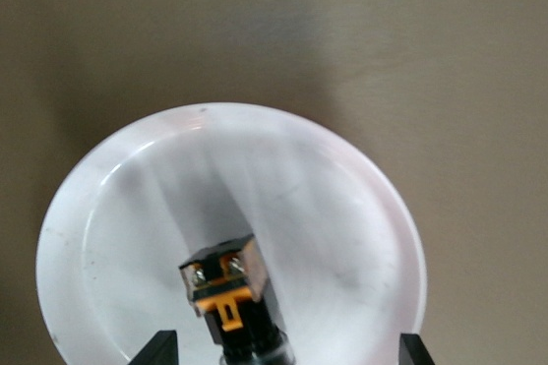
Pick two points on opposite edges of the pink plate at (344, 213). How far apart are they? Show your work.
Physical size ~ 18.7 cm
Opposite edges: (36, 271), (426, 271)
Apparent size = 426 - 36 = 390 px
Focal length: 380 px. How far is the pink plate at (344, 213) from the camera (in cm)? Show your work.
Distance = focal length * physical size / apparent size = 380 * 18.7 / 390 = 18.2 cm
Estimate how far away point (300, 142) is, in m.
0.178
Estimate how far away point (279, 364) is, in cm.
17.7
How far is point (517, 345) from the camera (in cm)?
22.6
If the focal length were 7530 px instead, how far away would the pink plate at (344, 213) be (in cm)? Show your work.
Distance = focal length * physical size / apparent size = 7530 * 18.7 / 390 = 361.1 cm
